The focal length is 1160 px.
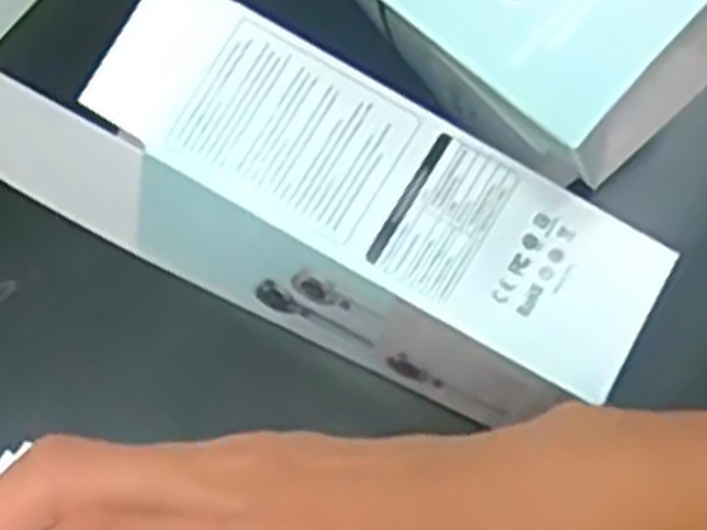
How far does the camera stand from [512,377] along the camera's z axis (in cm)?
35.3

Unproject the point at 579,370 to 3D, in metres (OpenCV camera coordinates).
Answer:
(0.066, 0.031, 0.347)

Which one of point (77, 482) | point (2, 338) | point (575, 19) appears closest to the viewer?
point (77, 482)

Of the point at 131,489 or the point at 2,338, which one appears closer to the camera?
the point at 131,489

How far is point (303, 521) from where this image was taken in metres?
0.24

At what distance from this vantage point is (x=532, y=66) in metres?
0.32

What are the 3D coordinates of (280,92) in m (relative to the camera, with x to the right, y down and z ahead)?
(-0.023, -0.055, 0.370)

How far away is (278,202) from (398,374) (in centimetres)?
7.5

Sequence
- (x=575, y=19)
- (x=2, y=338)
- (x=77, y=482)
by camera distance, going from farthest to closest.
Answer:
1. (x=2, y=338)
2. (x=575, y=19)
3. (x=77, y=482)

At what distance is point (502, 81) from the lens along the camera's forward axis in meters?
0.32

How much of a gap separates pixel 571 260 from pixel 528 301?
0.059 feet

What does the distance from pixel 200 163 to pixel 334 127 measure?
44mm

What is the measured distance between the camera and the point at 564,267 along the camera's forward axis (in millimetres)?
356

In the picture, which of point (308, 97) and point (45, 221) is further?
point (45, 221)

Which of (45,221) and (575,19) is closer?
(575,19)

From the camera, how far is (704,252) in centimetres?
47.9

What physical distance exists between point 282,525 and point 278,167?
152 mm

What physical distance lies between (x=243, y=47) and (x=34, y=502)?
179mm

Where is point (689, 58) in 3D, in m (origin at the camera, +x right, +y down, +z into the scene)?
(0.094, -0.058, 0.341)

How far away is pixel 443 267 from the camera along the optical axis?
35.5cm

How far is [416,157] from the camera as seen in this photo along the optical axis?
0.37 m

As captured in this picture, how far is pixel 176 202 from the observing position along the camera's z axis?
37.6cm

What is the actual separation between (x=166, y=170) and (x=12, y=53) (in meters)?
0.07
